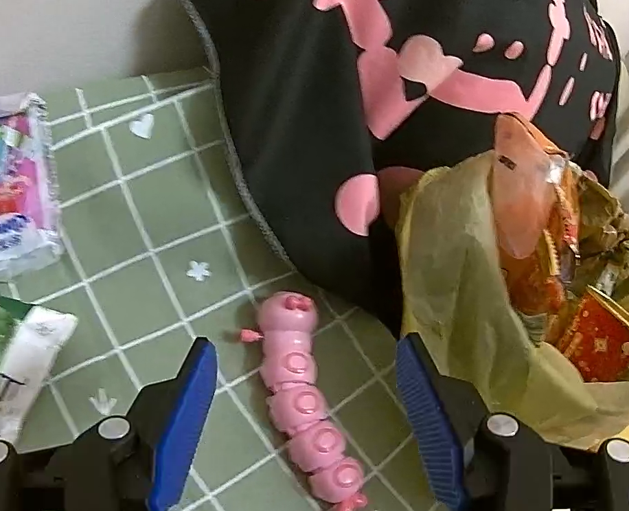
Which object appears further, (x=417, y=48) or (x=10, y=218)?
(x=417, y=48)

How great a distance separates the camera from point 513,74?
1.031 ft

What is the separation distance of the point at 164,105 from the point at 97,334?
0.478ft

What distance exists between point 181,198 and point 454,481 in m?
0.226

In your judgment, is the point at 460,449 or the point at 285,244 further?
the point at 285,244

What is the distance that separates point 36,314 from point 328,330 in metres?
0.191

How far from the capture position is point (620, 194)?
1.630 m

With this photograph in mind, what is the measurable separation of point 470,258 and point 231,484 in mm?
182

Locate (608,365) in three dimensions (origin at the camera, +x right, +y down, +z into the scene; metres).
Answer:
(0.214, 0.081, 0.245)

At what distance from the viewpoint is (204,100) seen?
24.2 cm

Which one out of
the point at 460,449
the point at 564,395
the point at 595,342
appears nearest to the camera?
the point at 460,449

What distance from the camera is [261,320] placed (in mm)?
263

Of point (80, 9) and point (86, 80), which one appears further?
point (86, 80)

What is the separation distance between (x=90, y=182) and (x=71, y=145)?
26mm

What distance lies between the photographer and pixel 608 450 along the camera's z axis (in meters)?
0.060

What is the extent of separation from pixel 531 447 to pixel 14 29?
299 mm

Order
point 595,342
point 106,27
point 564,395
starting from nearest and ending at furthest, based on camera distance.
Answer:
point 564,395 < point 106,27 < point 595,342

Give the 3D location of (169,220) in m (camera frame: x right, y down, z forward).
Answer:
(-0.090, -0.022, 0.250)

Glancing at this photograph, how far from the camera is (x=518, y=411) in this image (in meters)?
0.202

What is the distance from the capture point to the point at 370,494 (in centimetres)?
23.6

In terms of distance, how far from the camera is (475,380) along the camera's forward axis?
21.1cm

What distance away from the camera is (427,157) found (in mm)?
357

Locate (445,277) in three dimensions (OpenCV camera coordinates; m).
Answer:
(0.074, 0.012, 0.228)
